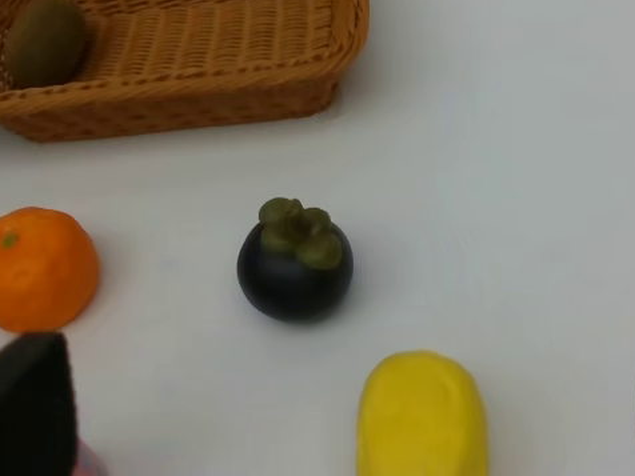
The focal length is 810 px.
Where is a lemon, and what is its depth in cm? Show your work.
Pixel: (423, 416)
Edges: (359, 413), (484, 413)
Size in pixels = 484 − 359 = 125 px
Physical size ≈ 5.3 cm
Depth = focal length × physical size ÷ size in pixels = 810 × 5.3 ÷ 125 = 34.3 cm
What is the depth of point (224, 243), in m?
0.493
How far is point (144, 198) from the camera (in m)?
0.528
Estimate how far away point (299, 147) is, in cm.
54.1
